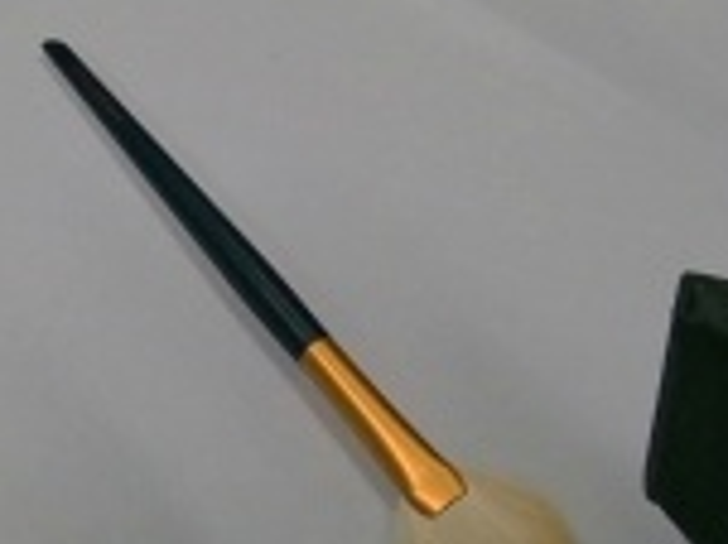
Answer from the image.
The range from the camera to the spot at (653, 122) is 23.5 centimetres.
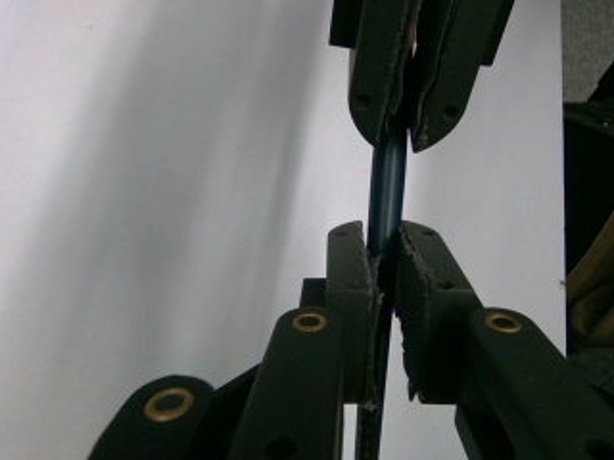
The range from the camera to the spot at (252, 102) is 19.4 centimetres.
